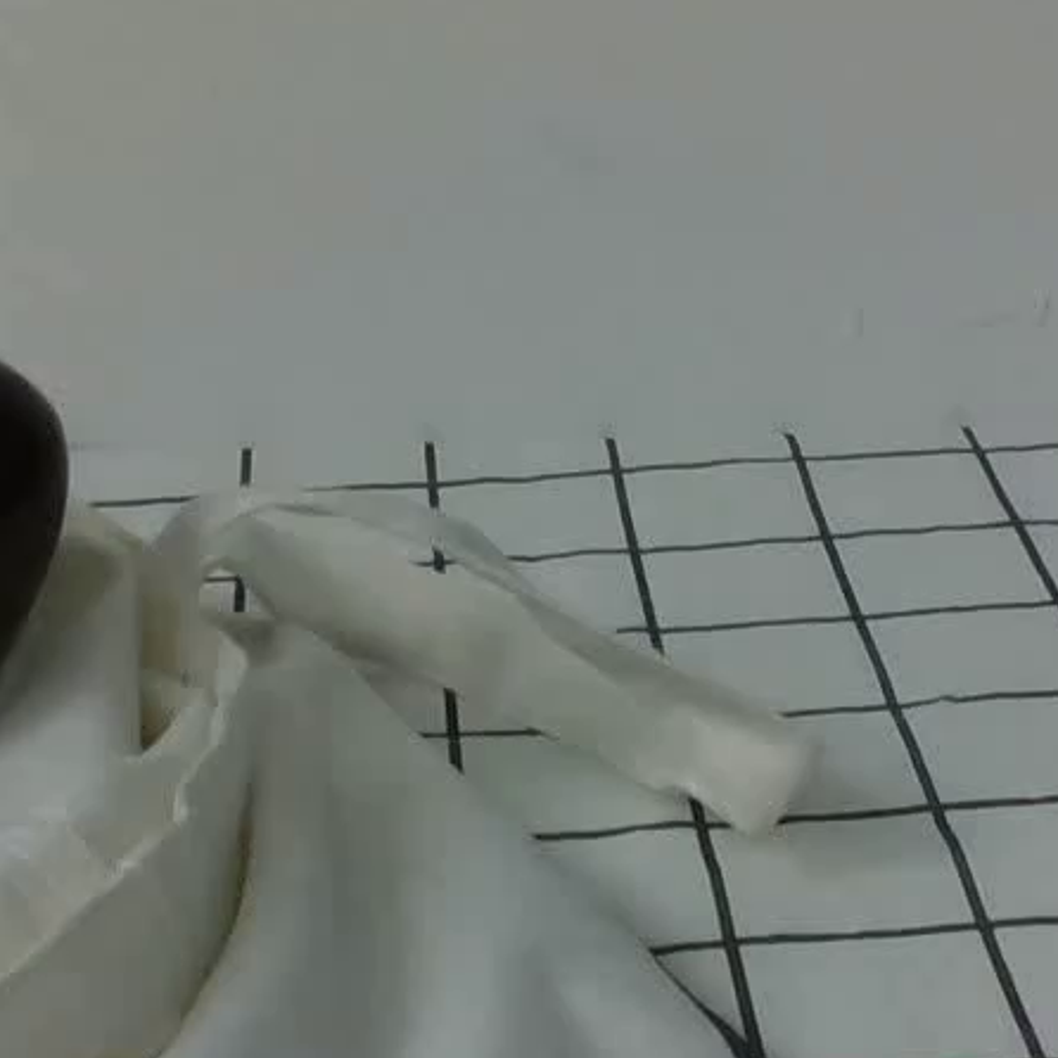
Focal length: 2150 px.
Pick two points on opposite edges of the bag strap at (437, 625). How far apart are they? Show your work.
Real size ≈ 13.2 cm
Edges: (151, 546), (793, 725)
Size in the image = √((793 - 151)² + (725 - 546)²) = 666 px
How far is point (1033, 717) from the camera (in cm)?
48.8
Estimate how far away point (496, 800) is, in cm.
45.6
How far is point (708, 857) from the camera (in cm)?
44.1
